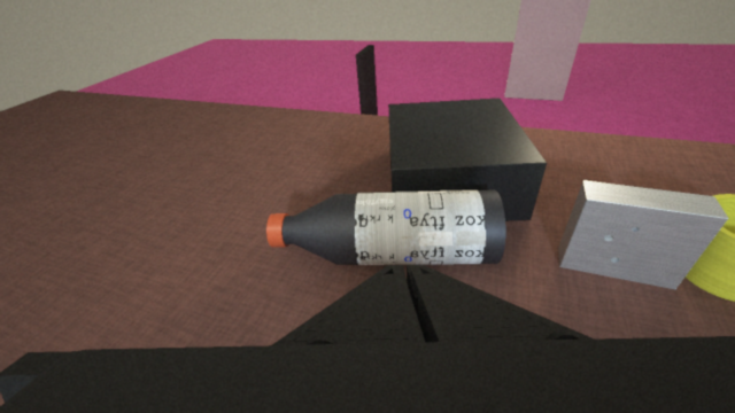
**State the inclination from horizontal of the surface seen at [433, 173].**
88°

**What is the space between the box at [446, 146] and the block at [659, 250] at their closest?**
1.6 inches

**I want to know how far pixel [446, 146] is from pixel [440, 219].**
3.9 inches

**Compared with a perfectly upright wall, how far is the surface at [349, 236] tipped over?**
30°

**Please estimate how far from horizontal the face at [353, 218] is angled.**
32°

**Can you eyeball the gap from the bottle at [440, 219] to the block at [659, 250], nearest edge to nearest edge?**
2.2 inches

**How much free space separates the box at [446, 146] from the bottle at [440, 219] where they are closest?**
0.3 inches

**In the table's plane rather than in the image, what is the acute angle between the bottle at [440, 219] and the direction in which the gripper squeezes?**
4°

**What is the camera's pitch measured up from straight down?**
52°

